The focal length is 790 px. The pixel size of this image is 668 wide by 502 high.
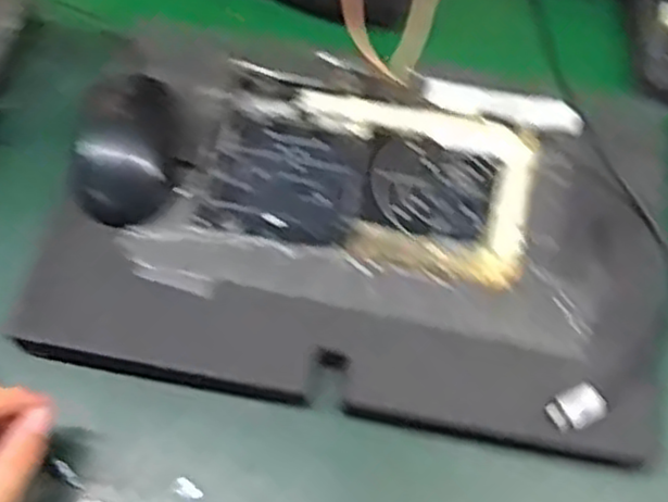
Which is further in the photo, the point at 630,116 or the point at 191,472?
the point at 630,116

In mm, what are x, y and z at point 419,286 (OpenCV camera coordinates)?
(53, 22, 486)

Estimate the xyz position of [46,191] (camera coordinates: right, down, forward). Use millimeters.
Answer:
(-183, -38, 505)

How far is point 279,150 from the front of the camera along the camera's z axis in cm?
53.8

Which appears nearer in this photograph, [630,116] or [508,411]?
[508,411]

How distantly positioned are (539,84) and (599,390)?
0.760 ft

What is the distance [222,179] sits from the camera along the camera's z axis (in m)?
0.52

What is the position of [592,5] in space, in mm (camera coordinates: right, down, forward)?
(211, -200, 647)

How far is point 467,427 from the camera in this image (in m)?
0.46

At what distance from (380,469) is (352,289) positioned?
107 millimetres

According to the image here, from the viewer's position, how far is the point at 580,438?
45.1 cm

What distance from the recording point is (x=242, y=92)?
55.8 centimetres

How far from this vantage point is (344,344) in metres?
0.47

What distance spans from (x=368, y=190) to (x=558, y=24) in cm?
22.3

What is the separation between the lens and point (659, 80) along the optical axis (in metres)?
0.60

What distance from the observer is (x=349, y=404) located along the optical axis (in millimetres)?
470

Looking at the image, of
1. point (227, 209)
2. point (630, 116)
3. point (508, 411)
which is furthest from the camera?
point (630, 116)

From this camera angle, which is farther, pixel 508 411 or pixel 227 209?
pixel 227 209

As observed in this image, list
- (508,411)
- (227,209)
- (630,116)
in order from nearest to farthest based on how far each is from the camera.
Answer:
(508,411)
(227,209)
(630,116)

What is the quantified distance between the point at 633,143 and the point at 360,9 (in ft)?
0.71

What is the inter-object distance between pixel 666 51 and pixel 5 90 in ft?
1.59

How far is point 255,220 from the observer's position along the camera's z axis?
510 millimetres

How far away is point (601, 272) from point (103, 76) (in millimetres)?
357
